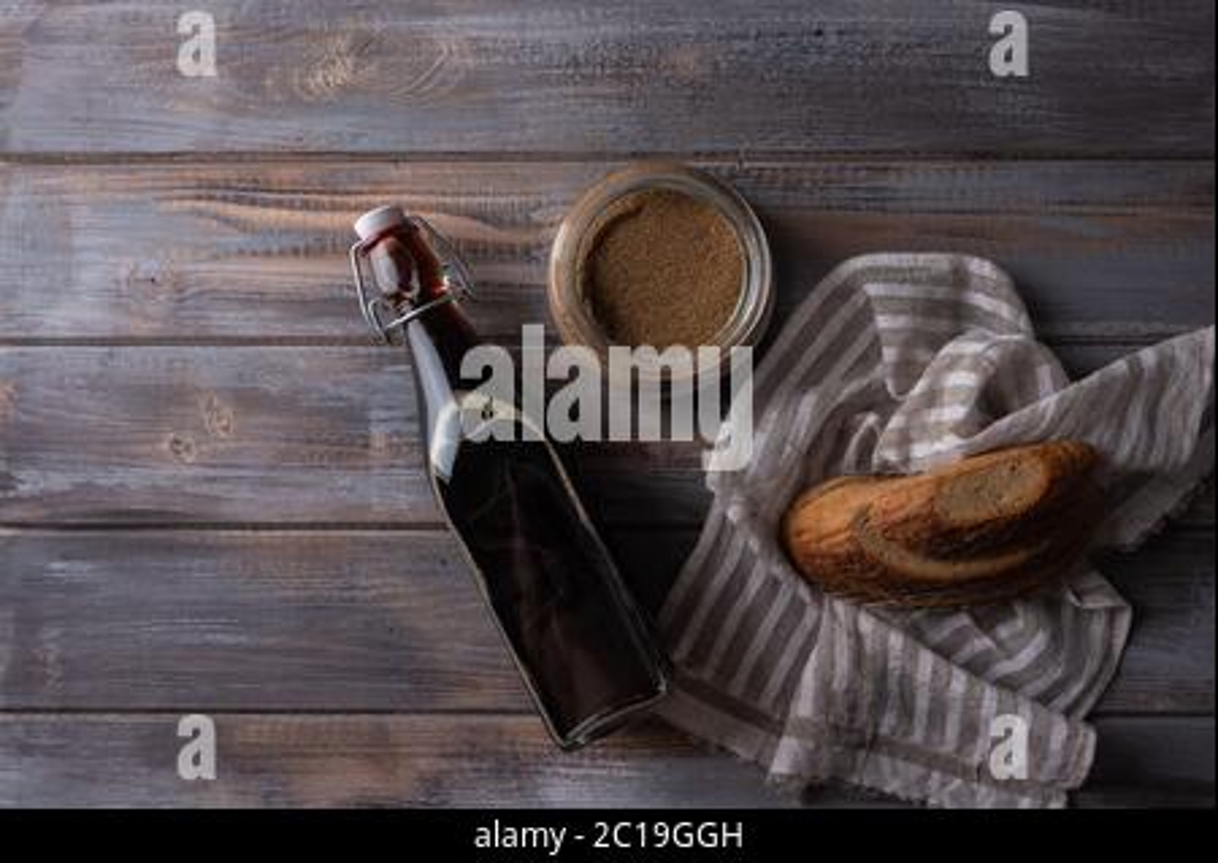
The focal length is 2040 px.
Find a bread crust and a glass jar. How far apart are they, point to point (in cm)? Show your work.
Bread crust: pixel (948, 528), depth ≈ 88.9 cm
Glass jar: pixel (583, 236), depth ≈ 94.0 cm
Gap across the image ≈ 20.7 cm
Depth gap = 94.0 − 88.9 = 5.1 cm
Total distance = √(gap across the image² + depth gap²) = √(20.7² + 5.1²) = 21.3 cm
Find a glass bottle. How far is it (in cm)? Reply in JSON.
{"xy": [510, 499], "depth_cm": 91.9}
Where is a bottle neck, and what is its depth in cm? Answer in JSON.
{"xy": [420, 288], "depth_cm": 90.2}
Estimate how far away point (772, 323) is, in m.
0.965
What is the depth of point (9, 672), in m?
0.983
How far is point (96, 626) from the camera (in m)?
0.983
